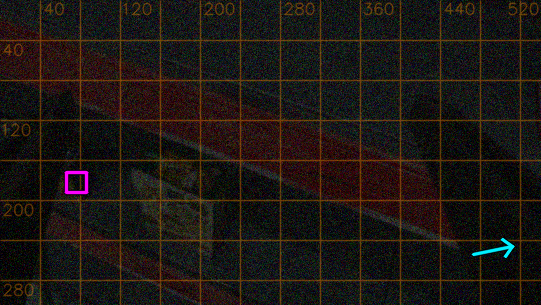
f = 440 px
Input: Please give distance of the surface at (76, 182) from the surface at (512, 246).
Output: 23.9 inches
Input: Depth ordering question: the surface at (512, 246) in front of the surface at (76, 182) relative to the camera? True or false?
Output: true
